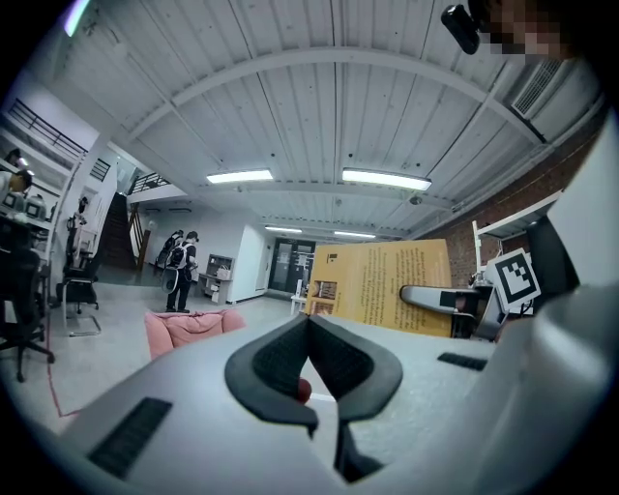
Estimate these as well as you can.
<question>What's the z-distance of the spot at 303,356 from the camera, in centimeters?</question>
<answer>approximately 9.3 cm</answer>
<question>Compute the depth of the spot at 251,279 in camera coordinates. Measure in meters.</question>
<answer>approximately 4.571 m</answer>
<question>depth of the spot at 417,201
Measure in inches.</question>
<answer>approximately 75.0 in</answer>
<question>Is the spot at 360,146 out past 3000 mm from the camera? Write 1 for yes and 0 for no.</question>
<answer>0</answer>
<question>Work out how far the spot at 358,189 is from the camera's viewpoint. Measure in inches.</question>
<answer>approximately 98.1 in</answer>
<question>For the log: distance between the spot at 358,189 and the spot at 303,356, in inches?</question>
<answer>approximately 110.2 in</answer>
